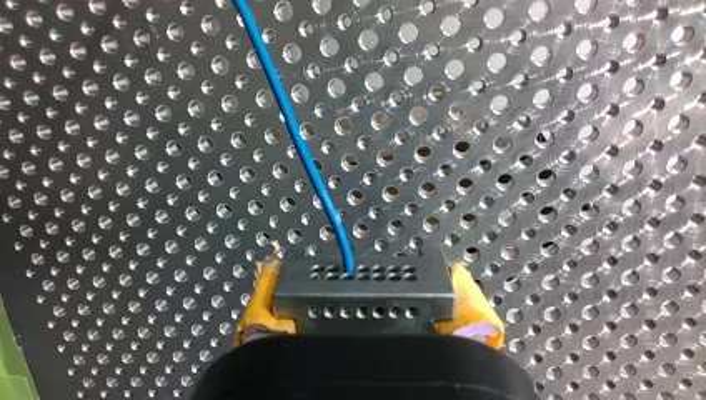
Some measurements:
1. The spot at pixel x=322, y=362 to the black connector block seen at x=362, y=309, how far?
36 mm
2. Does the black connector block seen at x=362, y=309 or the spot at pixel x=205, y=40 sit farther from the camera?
The spot at pixel x=205, y=40
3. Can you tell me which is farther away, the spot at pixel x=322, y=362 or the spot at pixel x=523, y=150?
The spot at pixel x=523, y=150
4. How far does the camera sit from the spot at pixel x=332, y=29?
249 mm
